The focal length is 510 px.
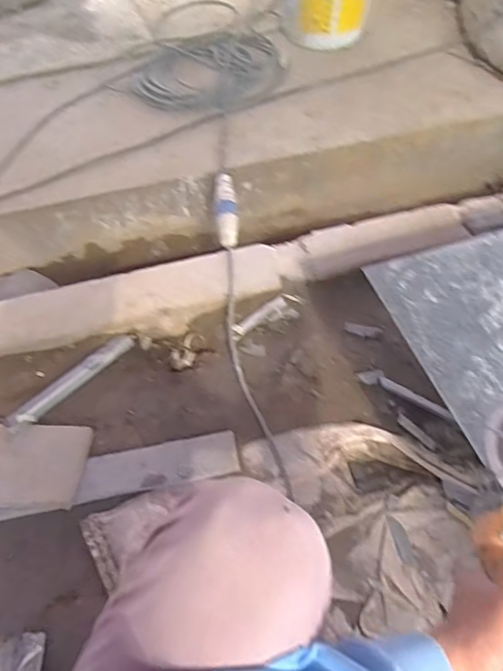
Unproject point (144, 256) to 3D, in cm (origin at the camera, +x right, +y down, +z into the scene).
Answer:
(-30.3, -22.3, 143.8)

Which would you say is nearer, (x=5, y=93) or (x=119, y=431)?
(x=119, y=431)

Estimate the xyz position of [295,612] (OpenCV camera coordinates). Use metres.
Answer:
(0.029, 0.179, 0.328)

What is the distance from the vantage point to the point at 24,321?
1.007 m

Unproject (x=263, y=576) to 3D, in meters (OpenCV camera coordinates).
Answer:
(0.008, 0.151, 0.319)

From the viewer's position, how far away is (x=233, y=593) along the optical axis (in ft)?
1.032

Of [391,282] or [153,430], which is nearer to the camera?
[391,282]

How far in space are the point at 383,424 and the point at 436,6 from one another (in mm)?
1613

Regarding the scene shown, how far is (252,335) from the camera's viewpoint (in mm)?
1021

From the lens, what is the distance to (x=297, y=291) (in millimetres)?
1061

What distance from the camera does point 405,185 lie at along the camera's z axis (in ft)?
4.827

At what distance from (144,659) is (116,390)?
2.224 feet

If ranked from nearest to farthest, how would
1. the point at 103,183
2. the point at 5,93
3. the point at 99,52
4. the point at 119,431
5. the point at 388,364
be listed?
the point at 119,431
the point at 388,364
the point at 103,183
the point at 5,93
the point at 99,52

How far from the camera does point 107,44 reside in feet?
5.401

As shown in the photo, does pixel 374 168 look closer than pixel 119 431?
No

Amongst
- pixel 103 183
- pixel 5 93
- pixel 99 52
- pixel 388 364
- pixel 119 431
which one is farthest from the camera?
pixel 99 52

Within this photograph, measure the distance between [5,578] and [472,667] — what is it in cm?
68.5

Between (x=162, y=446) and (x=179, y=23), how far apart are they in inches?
60.41

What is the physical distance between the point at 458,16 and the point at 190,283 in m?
1.403

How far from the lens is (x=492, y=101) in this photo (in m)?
1.438

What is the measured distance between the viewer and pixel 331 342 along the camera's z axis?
0.994 metres

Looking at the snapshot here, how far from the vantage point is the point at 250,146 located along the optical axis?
1.356 m

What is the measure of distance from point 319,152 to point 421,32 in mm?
719
